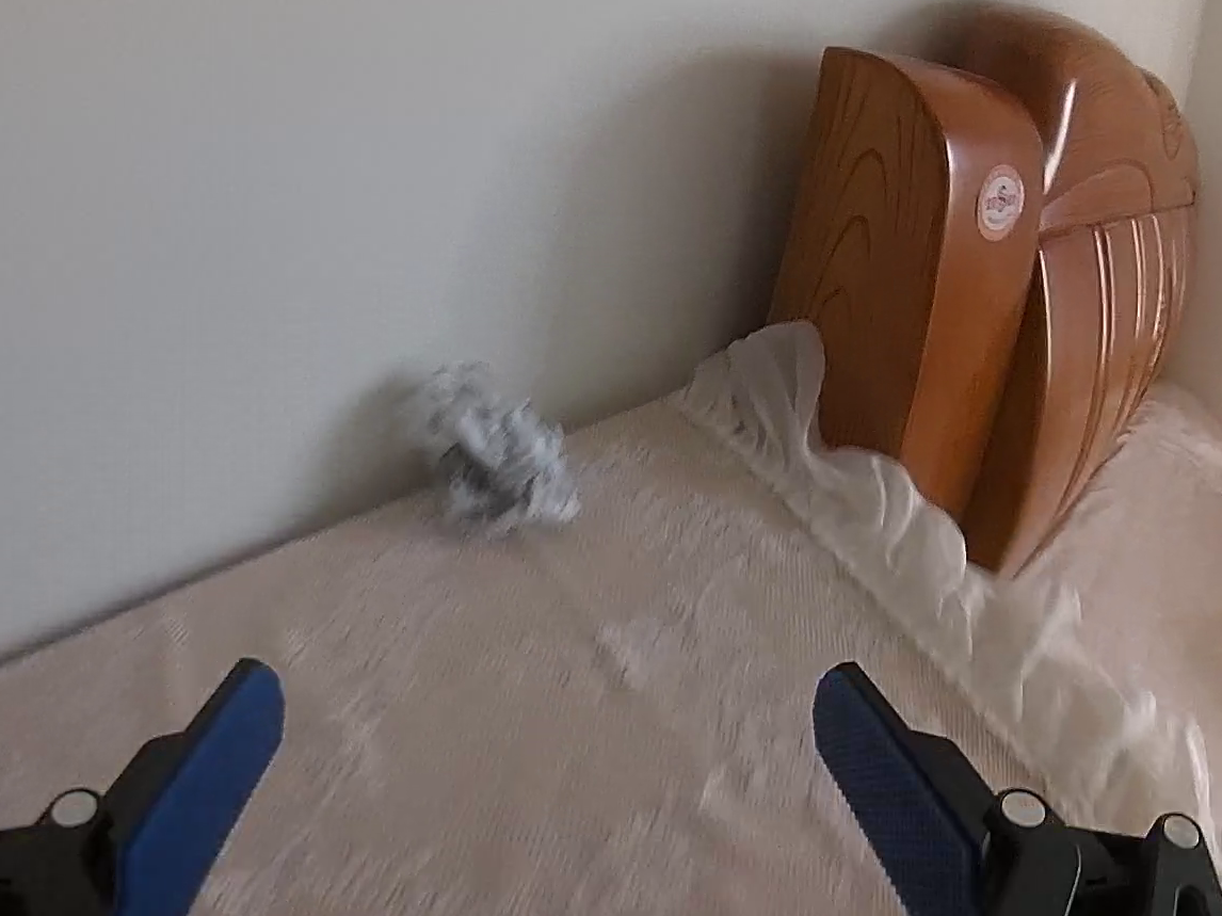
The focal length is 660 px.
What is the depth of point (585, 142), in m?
0.232
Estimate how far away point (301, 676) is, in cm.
22.2
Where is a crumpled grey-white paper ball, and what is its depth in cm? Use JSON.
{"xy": [495, 452], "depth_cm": 25.1}
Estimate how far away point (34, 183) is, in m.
0.139
